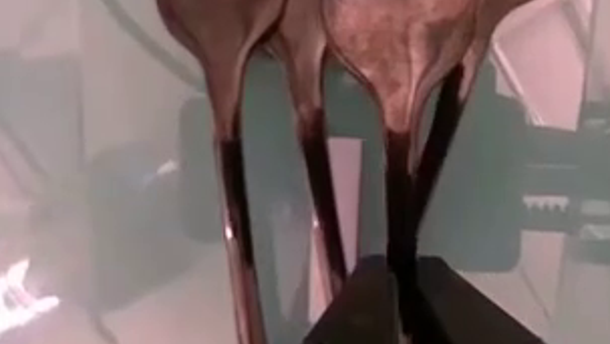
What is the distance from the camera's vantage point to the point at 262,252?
0.468ft

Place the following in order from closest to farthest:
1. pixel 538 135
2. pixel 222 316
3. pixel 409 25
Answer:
pixel 409 25 → pixel 538 135 → pixel 222 316

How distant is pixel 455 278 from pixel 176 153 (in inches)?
2.95

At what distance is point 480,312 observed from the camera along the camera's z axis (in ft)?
0.26

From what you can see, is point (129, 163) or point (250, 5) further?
point (129, 163)

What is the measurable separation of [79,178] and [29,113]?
0.02m

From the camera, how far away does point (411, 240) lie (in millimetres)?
114

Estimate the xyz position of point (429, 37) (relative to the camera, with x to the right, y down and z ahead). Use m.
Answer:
(0.021, -0.022, 0.107)

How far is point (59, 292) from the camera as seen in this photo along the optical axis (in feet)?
0.51

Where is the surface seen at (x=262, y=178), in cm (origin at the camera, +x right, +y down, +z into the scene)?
(-0.9, 0.1, 13.9)

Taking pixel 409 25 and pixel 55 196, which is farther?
pixel 55 196

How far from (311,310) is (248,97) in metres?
0.05

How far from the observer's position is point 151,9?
137 millimetres

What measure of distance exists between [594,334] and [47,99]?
0.13 m

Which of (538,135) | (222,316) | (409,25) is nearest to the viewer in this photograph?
(409,25)

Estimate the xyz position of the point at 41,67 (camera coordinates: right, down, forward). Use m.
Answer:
(-0.056, -0.023, 0.145)

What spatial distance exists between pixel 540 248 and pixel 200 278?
0.246 feet

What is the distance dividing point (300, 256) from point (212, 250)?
2.1 centimetres

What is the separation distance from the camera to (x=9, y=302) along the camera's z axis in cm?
16.0

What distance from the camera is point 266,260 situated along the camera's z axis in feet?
0.47

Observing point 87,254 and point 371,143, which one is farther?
point 87,254

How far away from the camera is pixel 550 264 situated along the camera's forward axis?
134 mm

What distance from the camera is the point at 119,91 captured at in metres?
0.14
